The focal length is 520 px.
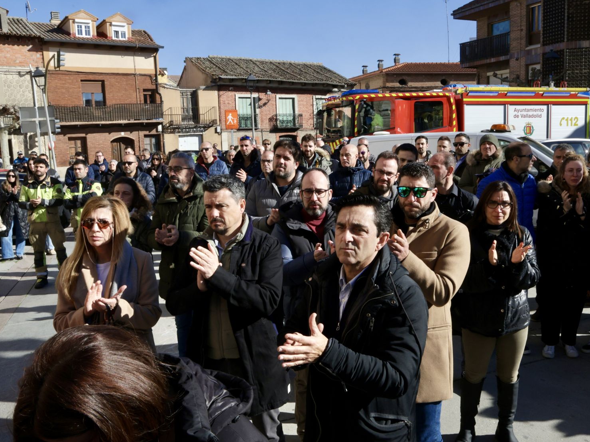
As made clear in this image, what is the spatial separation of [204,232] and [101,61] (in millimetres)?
33680

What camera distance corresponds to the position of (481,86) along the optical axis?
14.5 m

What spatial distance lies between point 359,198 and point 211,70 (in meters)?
36.0

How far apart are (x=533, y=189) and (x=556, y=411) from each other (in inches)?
88.2

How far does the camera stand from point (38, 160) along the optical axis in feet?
24.1

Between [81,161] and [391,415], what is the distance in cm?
727

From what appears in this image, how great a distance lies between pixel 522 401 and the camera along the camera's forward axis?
12.8 feet

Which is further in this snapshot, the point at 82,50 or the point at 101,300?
the point at 82,50

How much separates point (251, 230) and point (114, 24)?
3510 centimetres

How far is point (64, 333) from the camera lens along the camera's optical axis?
1.39m

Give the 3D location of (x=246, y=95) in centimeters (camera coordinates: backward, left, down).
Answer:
(-3688, 342, -893)

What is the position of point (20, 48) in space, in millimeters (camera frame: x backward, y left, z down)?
(-30812, 15886, -10016)

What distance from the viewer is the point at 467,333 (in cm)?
332

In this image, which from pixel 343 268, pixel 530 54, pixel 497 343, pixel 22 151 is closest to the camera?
pixel 343 268

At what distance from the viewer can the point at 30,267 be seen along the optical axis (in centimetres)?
908

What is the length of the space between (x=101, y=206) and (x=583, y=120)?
1688 centimetres

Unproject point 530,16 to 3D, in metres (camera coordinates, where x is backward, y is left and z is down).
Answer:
(-25.40, -11.98, -10.38)

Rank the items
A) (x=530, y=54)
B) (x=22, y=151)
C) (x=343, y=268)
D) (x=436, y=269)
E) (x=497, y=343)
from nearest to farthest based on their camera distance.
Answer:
(x=343, y=268) < (x=436, y=269) < (x=497, y=343) < (x=530, y=54) < (x=22, y=151)

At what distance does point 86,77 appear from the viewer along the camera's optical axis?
32.8 m

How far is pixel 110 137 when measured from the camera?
1308 inches

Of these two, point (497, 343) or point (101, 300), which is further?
point (497, 343)

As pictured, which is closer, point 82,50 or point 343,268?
point 343,268

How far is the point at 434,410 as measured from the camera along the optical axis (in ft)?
8.93
